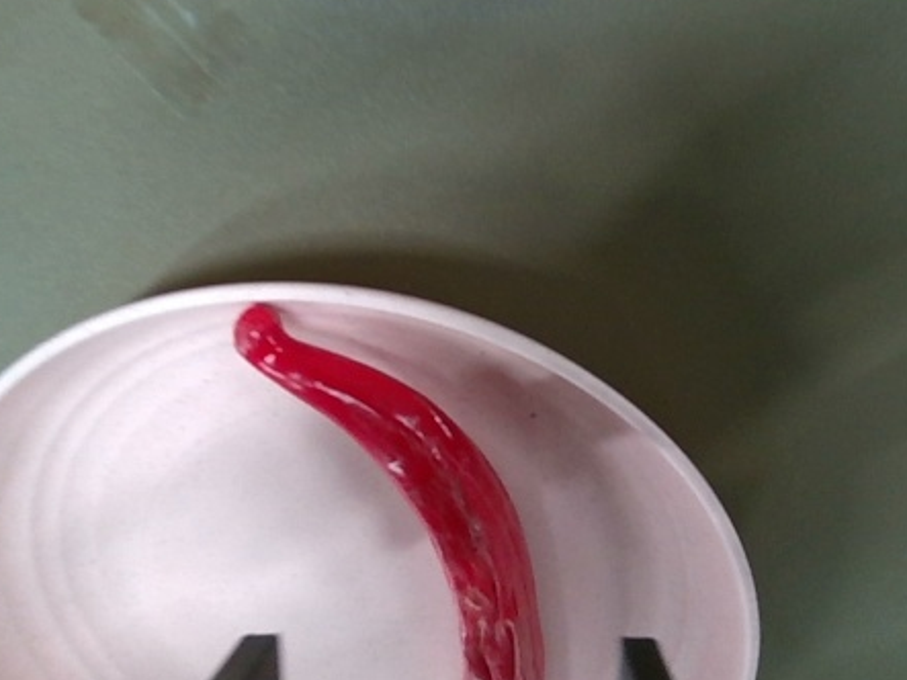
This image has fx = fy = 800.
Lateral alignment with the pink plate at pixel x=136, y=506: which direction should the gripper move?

Left.

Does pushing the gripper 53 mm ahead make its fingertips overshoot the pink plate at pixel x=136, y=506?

Yes.

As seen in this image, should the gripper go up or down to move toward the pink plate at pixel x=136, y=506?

Up.

